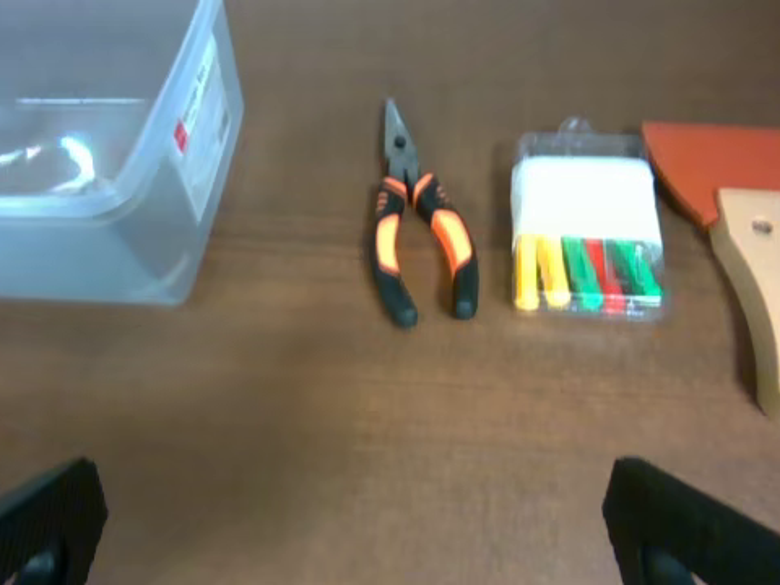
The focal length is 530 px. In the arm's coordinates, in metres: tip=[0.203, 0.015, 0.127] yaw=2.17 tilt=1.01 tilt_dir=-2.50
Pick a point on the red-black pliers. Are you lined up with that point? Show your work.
Red-black pliers: at (405, 184)
Spot straight below the gripper: (368, 568)
Gap right in the image ≈ 0.024 m
Gap up in the image ≈ 0.202 m
Image right, in the arm's axes = (cos(yaw), sin(yaw)) = (cos(2.17), sin(2.17)) = (-0.564, 0.826)
Image up, in the arm's axes = (-sin(yaw), cos(yaw)) = (-0.826, -0.564)
Move = gap right · image right + gap up · image up = 0.024 · (-0.564, 0.826) + 0.202 · (-0.826, -0.564) = (-0.180, -0.094) m
Goal = tip + move = (0.203, 0.015) + (-0.180, -0.094) = (0.023, -0.079) m
Distance to move = √((-0.180)² + (-0.094)²) = 0.203 m
Lined up (within 0.02 m)? 0.203 ≥ 0.02, so no
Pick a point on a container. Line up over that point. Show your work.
Container: at (36, 114)
Spot straight below the gripper: (368, 568)
Gap right in the image ≈ -0.236 m
Gap up in the image ≈ 0.287 m
Image right, in the arm's axes = (cos(yaw), sin(yaw)) = (cos(2.17), sin(2.17)) = (-0.564, 0.826)
Image up, in the arm's axes = (-sin(yaw), cos(yaw)) = (-0.826, -0.564)
Move = gap right · image right + gap up · image up = -0.236 · (-0.564, 0.826) + 0.287 · (-0.826, -0.564) = (-0.104, -0.357) m
Goal = tip + move = (0.203, 0.015) + (-0.104, -0.357) = (0.099, -0.342) m
Distance to move = √((-0.104)² + (-0.357)²) = 0.372 m
Already lined up (within 0.02 m)? 0.372 ≥ 0.02, so no
